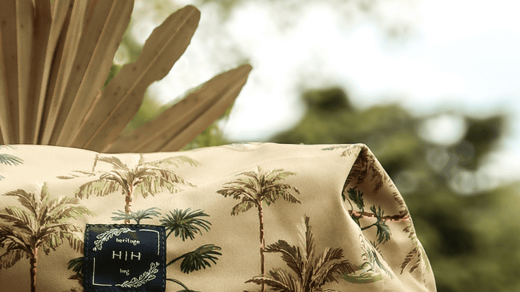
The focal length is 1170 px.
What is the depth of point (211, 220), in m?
0.45
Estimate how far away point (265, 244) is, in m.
0.45
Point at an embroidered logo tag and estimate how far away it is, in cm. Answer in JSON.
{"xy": [124, 260], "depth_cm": 44.2}
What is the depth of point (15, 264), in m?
0.44
